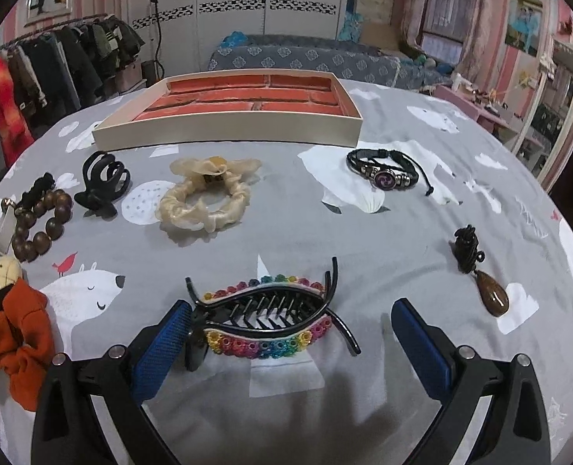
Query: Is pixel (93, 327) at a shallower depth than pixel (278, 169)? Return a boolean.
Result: True
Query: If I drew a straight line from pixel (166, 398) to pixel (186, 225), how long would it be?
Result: 101 mm.
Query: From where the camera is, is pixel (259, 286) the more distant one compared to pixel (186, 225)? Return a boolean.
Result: False
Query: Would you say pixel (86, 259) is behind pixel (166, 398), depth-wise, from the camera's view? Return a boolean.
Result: True
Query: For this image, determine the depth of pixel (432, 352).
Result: 64 mm.
